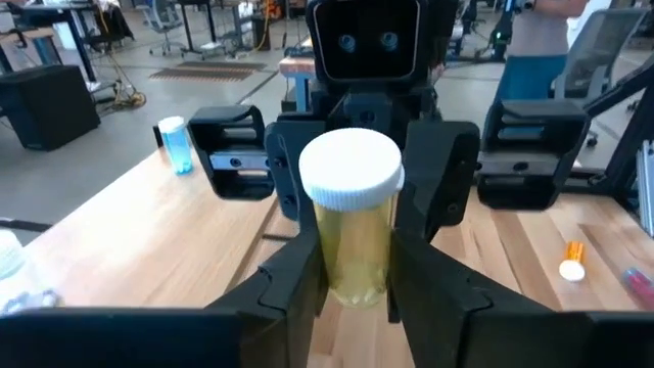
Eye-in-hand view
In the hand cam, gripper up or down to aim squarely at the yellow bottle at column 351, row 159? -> up
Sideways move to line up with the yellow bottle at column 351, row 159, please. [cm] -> left by 0.5 cm
